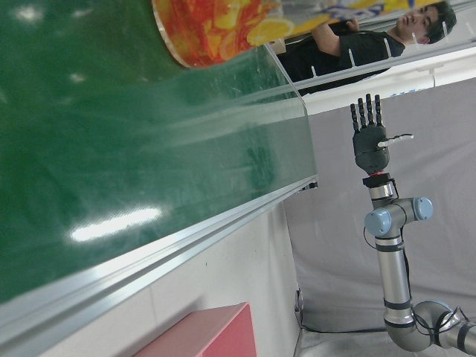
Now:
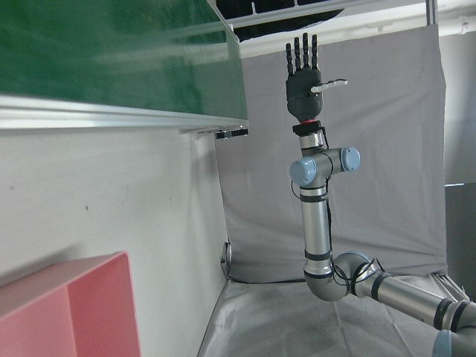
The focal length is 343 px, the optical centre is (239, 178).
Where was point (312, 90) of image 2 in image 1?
[379, 145]
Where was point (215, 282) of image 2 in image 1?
[292, 331]
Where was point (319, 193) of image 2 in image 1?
[395, 242]
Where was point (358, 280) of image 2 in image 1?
[441, 330]
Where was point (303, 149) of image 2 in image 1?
[373, 200]
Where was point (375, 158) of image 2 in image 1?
[445, 204]
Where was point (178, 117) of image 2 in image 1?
[288, 189]
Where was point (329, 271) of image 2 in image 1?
[410, 320]
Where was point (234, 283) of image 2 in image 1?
[308, 332]
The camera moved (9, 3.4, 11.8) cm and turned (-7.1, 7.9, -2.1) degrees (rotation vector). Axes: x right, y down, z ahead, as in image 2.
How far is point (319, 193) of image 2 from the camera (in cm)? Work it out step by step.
In image 1: (395, 242)
Lens distortion: small
Corrected for the turn = (395, 242) rotated by (7.1, -7.9, 2.1) degrees = (338, 201)
Parallax in x = 338 − 319 = 19 px
Pixels from centre = 338 − 239 = 99 px
Depth = (focal length × move right − pixels from centre × move ahead) / parallax = (343 × 9 − 99 × 11.8) / 19 = (3087 − 1168.2) / 19 = 1918.8 / 19 = 101.0 cm
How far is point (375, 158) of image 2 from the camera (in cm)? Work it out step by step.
In image 1: (445, 204)
Lens distortion: small
Corrected for the turn = (445, 204) rotated by (7.1, -7.9, 2.1) degrees = (384, 167)
Parallax in x = 384 − 375 = 9 px, too small to triangulate
Depth by eye ≈ 144.0 cm
